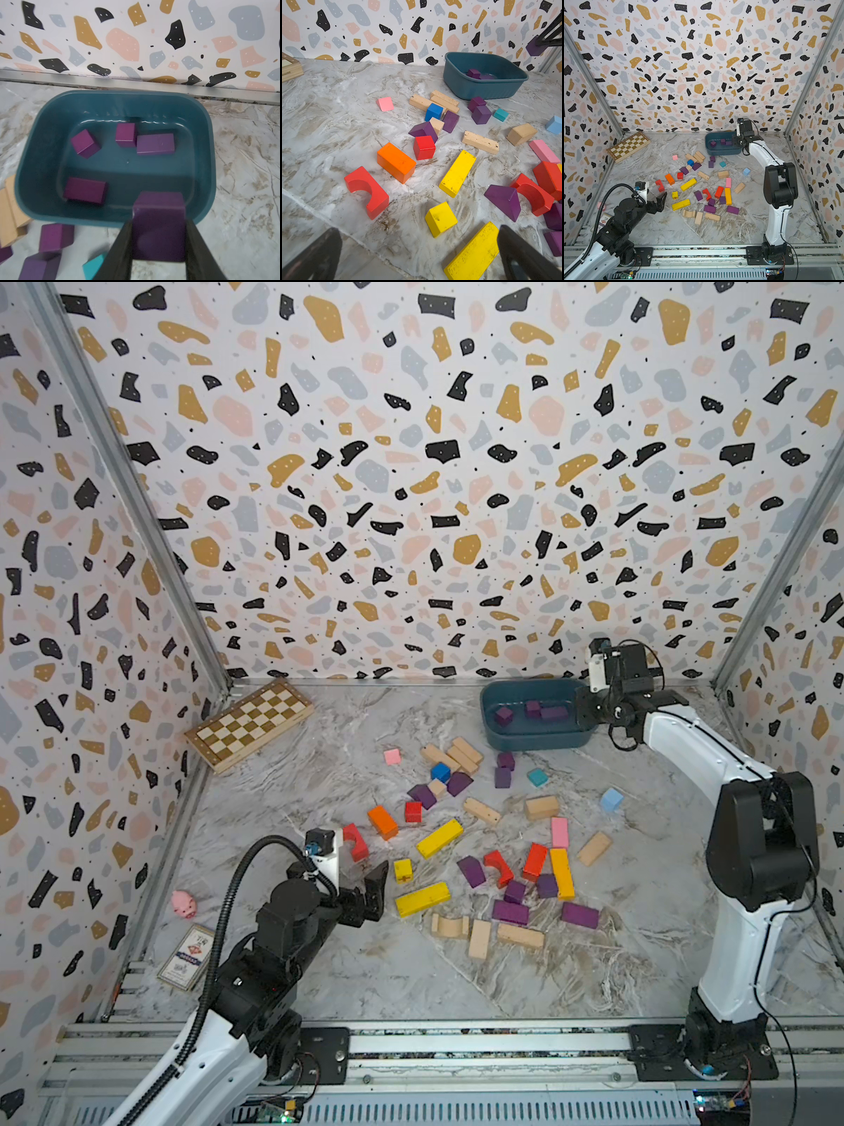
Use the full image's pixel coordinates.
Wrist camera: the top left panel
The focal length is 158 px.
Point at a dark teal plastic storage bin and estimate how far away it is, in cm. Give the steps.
Pixel: (35, 145)
Edge pixels: (21, 156), (215, 161)
Size in pixels = √((215 − 21)² + (161 − 156)²) = 194 px
Physical size ≈ 24.4 cm
Distance from the camera = focal length × physical size ÷ size in pixels = 158 × 24.4 ÷ 194 = 19.9 cm
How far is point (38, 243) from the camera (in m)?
0.23
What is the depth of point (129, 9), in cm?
22.3
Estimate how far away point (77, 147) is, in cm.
23.8
